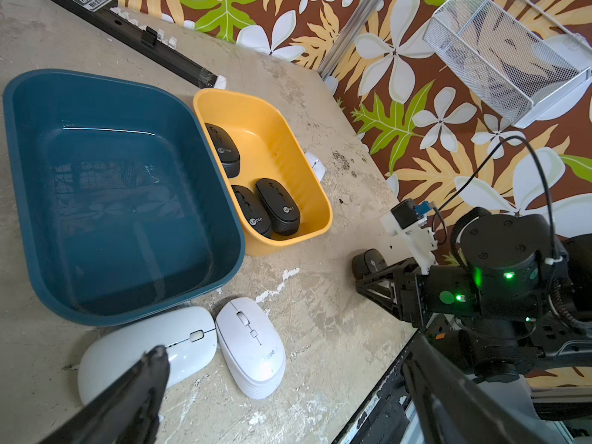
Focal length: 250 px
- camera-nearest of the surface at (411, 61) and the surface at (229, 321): The surface at (229, 321)
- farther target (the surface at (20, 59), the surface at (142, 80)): The surface at (142, 80)
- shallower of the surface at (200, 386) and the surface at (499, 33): The surface at (200, 386)
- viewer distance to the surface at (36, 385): 187 mm
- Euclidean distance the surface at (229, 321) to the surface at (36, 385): 149 mm
